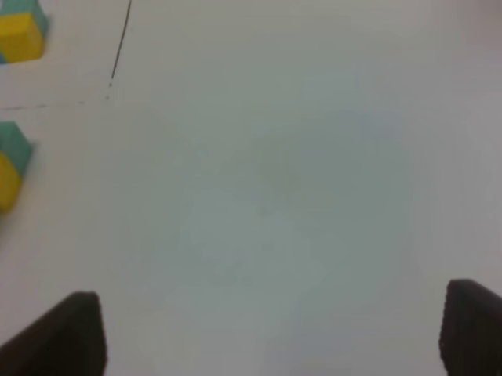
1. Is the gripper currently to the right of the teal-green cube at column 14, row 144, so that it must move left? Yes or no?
Yes
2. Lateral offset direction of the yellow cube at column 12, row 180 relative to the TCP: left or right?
Left
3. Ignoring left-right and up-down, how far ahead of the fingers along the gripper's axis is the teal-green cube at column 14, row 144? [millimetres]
Around 340 mm
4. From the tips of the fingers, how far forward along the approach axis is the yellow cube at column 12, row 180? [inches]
Around 12.6 in
